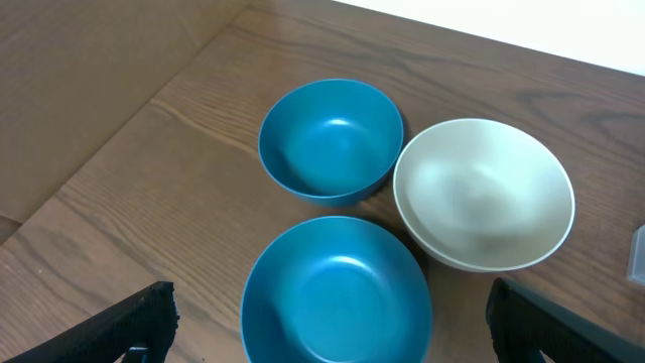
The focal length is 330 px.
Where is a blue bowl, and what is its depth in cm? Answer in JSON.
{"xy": [337, 308], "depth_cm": 33.9}
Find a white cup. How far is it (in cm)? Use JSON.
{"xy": [485, 190], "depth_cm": 38.6}
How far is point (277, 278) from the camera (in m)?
0.337
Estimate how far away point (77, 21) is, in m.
0.413
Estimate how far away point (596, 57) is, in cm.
45.4
